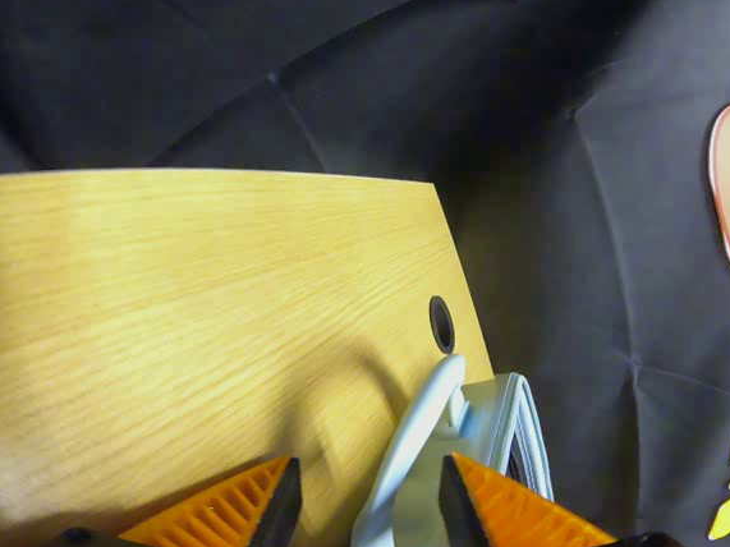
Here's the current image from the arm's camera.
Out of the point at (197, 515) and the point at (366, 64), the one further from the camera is the point at (366, 64).
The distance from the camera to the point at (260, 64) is 38.4 cm.
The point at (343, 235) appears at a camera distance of 22.8 cm.
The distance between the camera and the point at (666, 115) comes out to 31.1 cm.
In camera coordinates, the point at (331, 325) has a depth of 19.1 cm.
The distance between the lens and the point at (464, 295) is 42.5 cm.
